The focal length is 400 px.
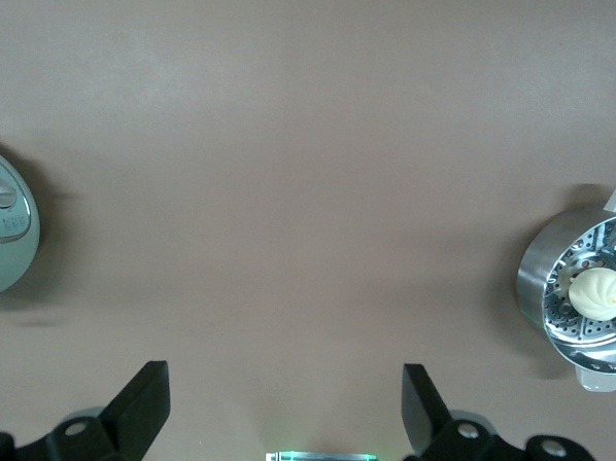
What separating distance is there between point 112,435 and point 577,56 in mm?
663

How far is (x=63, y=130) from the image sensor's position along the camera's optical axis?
1.900 feet

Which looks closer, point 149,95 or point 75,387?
point 149,95

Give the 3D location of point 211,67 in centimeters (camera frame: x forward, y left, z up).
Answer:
(55.1, 13.3, 22.6)

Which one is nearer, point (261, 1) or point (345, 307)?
point (261, 1)

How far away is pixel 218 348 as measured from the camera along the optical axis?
65.4 centimetres

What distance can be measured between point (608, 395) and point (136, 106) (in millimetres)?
878

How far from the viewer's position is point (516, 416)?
0.668m

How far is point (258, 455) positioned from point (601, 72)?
0.804 metres

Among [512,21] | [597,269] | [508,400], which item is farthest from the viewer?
[508,400]

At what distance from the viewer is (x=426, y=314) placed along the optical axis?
62.7 centimetres

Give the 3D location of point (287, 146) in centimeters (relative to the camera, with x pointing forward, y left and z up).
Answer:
(57.3, 2.8, 12.1)

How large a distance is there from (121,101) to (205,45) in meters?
0.145

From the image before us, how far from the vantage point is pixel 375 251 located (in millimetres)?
605

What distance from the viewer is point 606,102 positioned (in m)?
0.542

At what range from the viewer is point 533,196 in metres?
0.577

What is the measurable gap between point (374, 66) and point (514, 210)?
294mm

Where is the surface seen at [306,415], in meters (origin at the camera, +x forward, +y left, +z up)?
(0.679, 0.002, -0.315)

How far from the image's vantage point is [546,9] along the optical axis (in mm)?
517

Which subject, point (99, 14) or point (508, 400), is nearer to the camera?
point (99, 14)

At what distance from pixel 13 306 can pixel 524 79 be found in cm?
85.0

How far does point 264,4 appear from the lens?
52.9cm

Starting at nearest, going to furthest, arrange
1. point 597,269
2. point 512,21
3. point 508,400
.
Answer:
point 512,21 → point 597,269 → point 508,400
